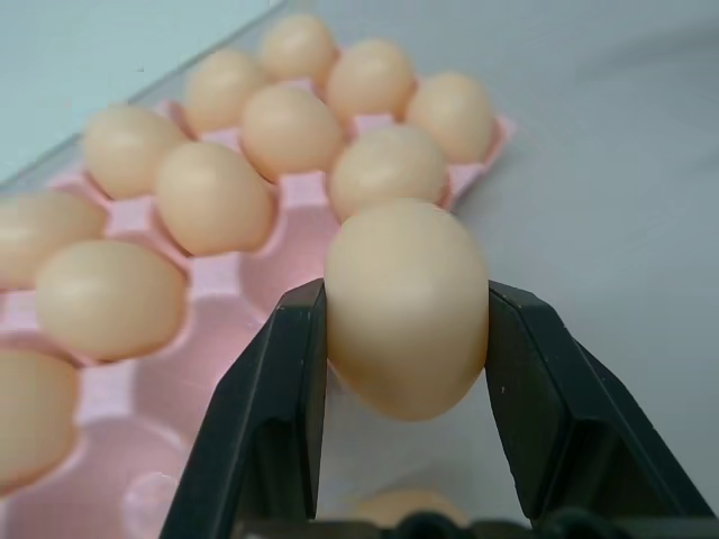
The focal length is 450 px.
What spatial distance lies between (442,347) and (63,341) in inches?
4.35

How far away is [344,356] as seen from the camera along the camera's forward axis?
94mm

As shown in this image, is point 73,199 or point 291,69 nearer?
point 73,199

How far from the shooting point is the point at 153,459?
12.7 centimetres

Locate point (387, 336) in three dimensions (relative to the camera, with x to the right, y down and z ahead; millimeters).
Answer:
(6, 12, 86)

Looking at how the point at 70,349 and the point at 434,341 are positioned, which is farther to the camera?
the point at 70,349

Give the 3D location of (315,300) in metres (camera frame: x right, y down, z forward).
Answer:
(-0.008, 0.005, 0.086)

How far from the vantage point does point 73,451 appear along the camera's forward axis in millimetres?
125

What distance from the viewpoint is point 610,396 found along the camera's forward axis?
0.217ft

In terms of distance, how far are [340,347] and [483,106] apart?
129 mm

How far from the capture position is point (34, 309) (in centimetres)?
13.2

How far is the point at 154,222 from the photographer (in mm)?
150

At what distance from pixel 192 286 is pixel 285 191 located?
0.153 ft

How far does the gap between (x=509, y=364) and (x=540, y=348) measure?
0.01 m

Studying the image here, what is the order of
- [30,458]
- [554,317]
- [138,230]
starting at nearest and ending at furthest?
[554,317]
[30,458]
[138,230]

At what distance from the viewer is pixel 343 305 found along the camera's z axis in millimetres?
91

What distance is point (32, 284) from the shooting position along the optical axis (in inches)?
5.52
